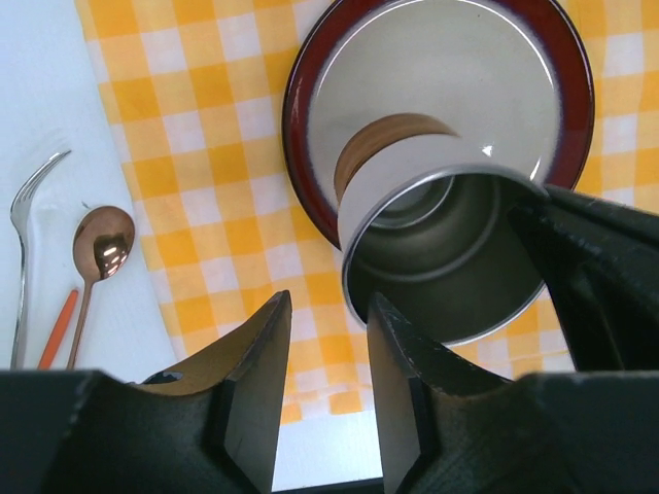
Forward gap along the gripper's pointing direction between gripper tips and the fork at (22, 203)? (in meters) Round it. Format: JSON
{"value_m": 0.13}
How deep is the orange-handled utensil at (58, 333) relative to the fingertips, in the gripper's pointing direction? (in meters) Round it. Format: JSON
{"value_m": 0.07}
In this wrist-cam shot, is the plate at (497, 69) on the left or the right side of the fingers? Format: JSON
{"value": "right"}
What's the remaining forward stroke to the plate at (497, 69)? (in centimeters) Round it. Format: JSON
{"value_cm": 18}
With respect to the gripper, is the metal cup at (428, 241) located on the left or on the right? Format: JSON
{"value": "right"}
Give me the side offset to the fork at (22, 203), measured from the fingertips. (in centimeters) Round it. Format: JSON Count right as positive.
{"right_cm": -22}
